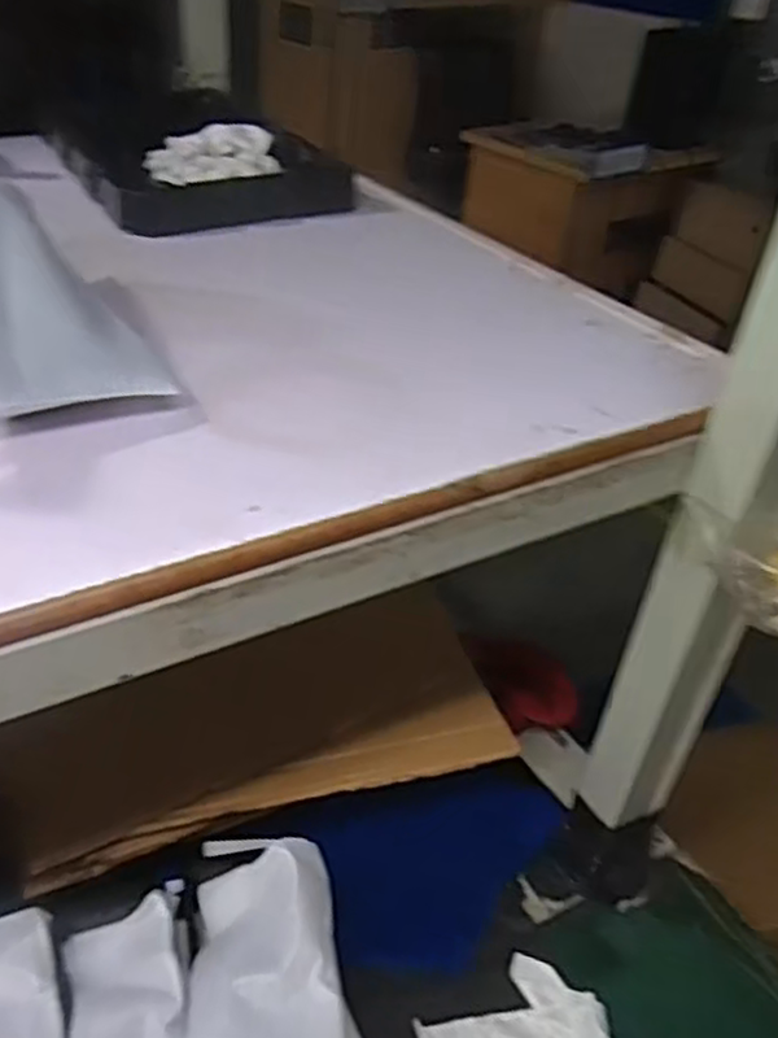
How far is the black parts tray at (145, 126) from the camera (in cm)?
85.5
